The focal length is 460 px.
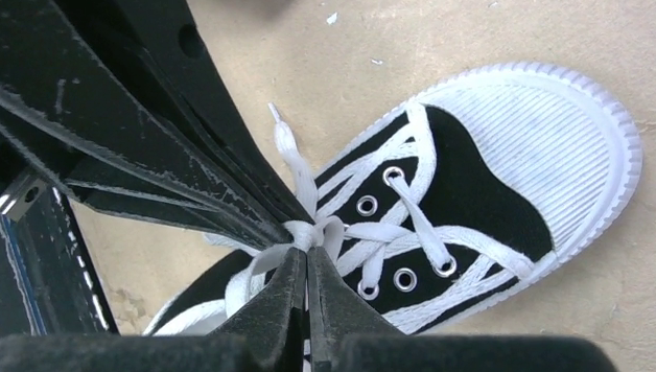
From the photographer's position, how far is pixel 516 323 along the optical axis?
199 millimetres

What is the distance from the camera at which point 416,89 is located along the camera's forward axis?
226 mm

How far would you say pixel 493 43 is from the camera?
213 millimetres

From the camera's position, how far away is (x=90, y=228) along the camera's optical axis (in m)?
0.314

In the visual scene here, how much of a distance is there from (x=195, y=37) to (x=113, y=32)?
2.1 centimetres

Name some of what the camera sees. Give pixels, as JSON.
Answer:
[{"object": "lace", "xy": [309, 232]}]

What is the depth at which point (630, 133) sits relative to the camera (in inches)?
6.23

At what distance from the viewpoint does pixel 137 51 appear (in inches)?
4.14

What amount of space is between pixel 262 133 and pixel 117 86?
0.159m

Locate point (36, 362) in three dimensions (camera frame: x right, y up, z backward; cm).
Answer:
(-2.2, -1.3, -3.2)

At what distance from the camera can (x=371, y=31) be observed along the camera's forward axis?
23.8 centimetres

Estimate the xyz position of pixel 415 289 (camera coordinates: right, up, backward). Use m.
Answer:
(0.032, -0.038, -0.167)

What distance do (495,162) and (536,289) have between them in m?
0.067

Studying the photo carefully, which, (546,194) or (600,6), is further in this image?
(600,6)

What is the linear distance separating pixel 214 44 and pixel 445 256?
0.196 meters

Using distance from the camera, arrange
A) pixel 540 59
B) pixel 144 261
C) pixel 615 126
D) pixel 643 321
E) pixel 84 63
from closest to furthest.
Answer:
pixel 84 63 < pixel 615 126 < pixel 643 321 < pixel 540 59 < pixel 144 261

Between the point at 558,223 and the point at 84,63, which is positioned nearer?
the point at 84,63

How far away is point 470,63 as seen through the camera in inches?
8.52
